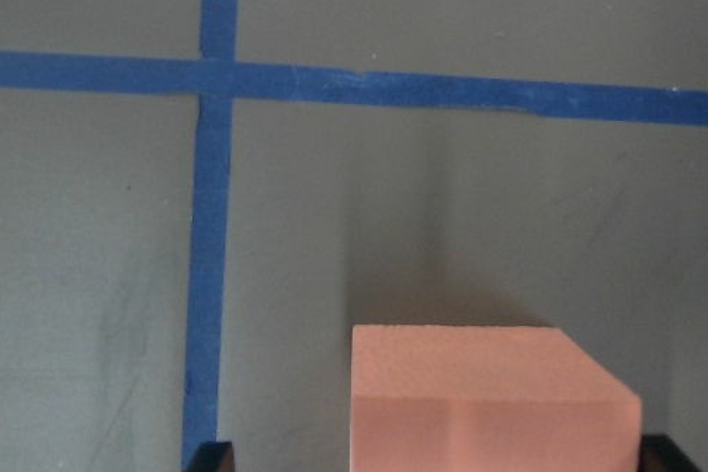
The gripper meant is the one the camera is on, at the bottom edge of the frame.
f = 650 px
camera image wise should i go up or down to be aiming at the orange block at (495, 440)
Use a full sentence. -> In the wrist camera image, pointing straight at the orange block at (495, 440) requires the gripper to move up.
